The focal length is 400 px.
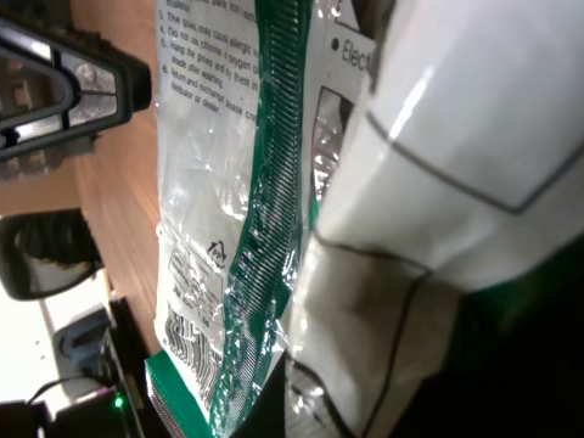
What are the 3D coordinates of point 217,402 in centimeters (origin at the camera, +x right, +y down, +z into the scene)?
(-3.4, 8.5, 18.5)

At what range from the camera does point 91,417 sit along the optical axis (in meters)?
0.366

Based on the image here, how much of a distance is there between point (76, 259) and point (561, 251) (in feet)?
5.515

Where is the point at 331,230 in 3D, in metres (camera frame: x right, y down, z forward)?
(0.006, 0.002, 0.061)

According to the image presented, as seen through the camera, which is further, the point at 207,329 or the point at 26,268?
the point at 26,268

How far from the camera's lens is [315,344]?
64mm

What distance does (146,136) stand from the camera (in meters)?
0.220

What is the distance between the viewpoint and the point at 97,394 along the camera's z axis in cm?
39.2

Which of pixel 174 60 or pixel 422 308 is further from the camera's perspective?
pixel 174 60

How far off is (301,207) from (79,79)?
0.207 ft

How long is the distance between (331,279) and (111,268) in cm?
54.9

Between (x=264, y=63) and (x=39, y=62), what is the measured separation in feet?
0.177

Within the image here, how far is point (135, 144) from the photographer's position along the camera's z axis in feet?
0.815

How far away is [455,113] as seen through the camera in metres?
0.045

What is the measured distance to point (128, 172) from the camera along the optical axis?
28.8cm

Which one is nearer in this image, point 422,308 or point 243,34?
point 422,308

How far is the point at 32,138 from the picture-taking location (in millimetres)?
100
